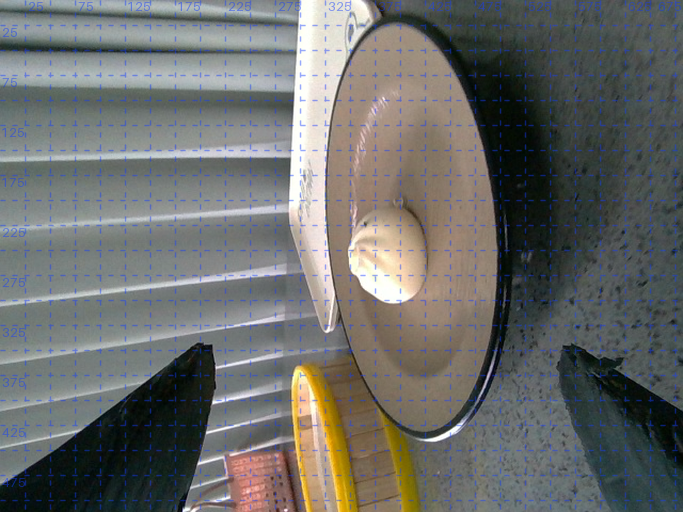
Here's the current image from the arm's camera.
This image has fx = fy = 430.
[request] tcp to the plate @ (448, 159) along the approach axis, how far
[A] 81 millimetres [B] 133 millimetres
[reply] B
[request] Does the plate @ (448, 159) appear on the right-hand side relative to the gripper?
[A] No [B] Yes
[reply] B
